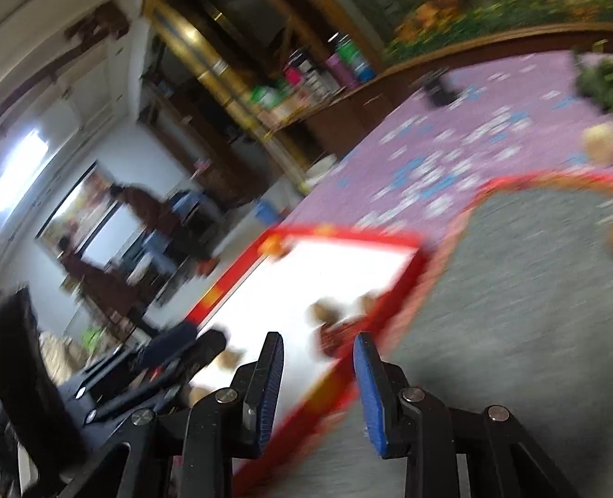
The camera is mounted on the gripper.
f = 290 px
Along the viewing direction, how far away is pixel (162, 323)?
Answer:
307.0 cm
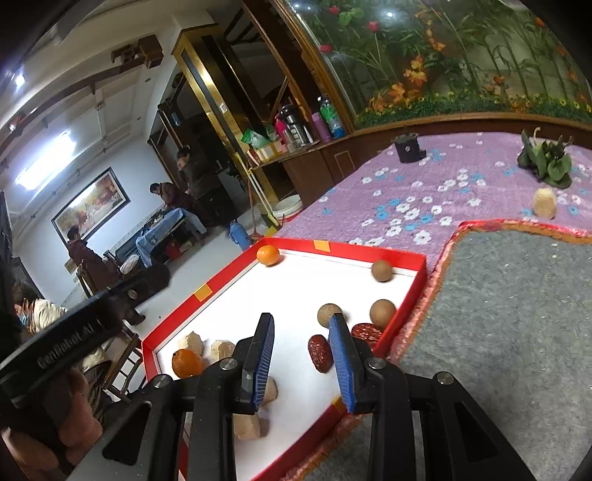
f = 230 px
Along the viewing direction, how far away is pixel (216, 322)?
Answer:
27.7 cm
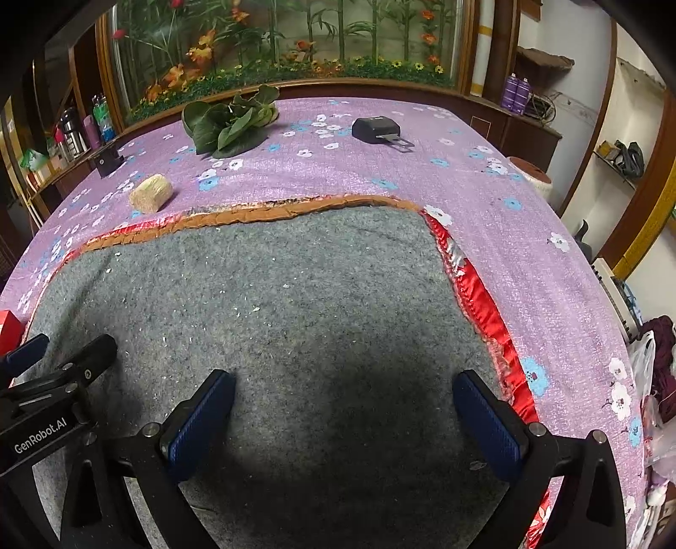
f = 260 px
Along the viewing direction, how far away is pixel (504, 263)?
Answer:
16.2 cm
